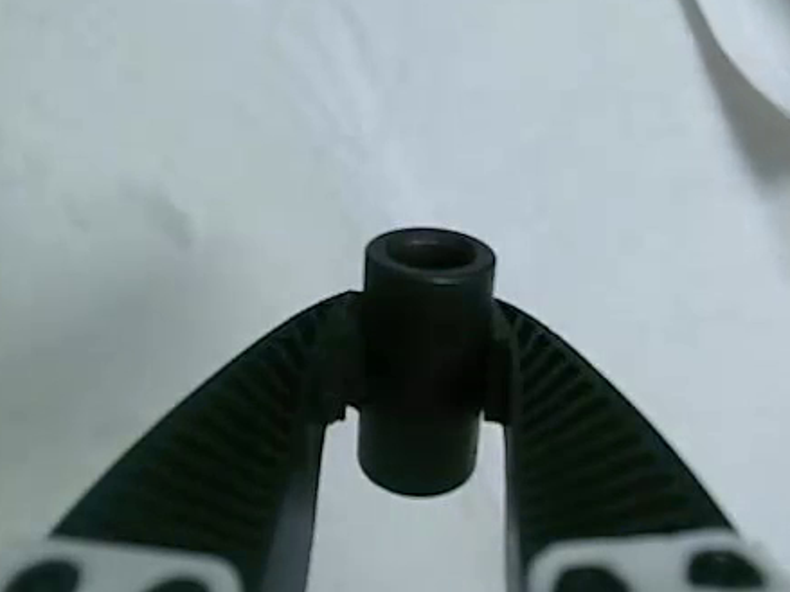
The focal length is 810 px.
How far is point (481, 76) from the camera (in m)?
0.24
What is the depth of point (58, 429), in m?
0.23
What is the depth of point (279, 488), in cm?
9.1
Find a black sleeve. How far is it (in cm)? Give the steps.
Pixel: (429, 276)
Endpoints: (421, 496), (432, 230)
Size in the image = sqrt((432 - 421)^2 + (496 - 230)^2) = 266 px
Real size ≈ 4.5 cm
Distance from the camera = focal length * real size / size in the image = 810 * 4.5 / 266 = 13.7 cm
